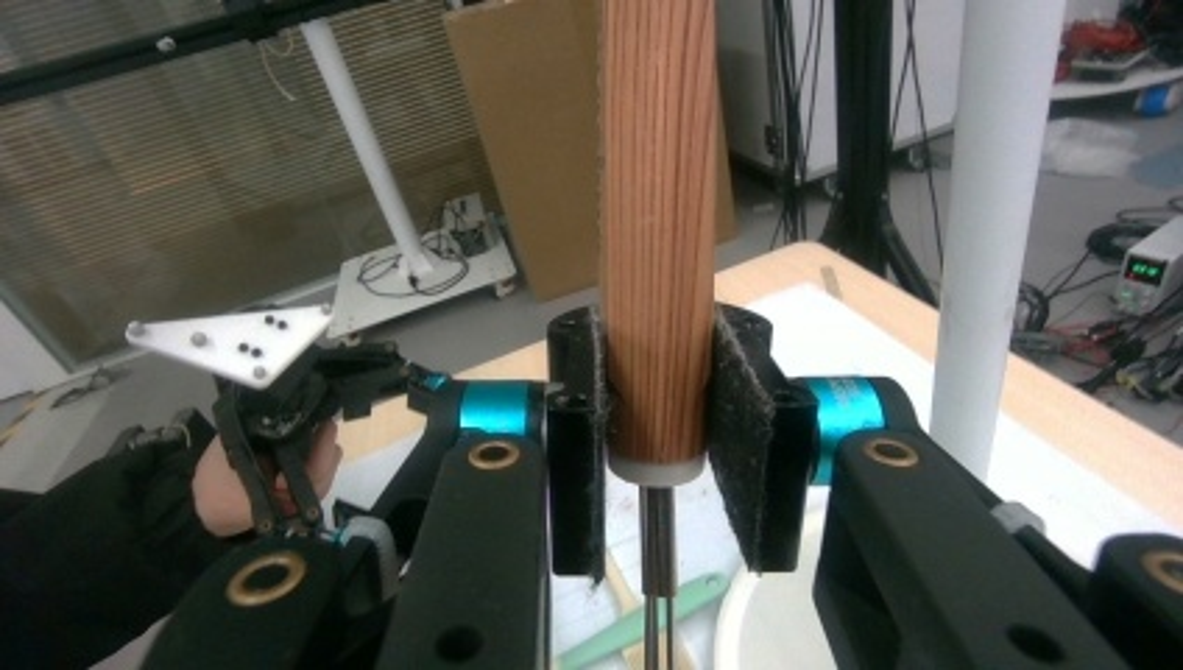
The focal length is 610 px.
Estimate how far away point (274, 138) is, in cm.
229.2
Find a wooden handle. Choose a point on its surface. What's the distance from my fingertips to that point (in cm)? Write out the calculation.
Where the fingertips would meet: pixel (640, 369), depth ≈ 11.2 cm
Wooden handle: pixel (659, 107), depth ≈ 8.4 cm
Ahead = object depth − fingertip depth = 8.4 − 11.2 = -2.8 cm
Right of the fingertips ≈ 0.1 cm
Down from the fingertips ≈ -3.8 cm
Straight-line distance = √(ahead² + right² + down²) = √((-2.8)² + 0.1² + (-3.8)²) = 4.7 cm
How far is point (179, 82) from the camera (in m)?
2.13
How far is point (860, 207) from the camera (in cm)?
134.0
